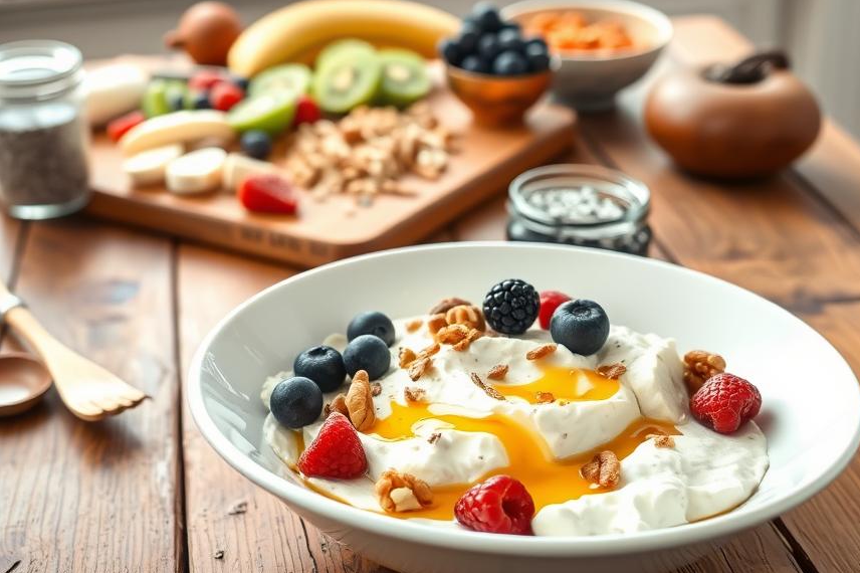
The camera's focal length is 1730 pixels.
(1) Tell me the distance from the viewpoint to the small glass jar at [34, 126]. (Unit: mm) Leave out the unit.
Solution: 800
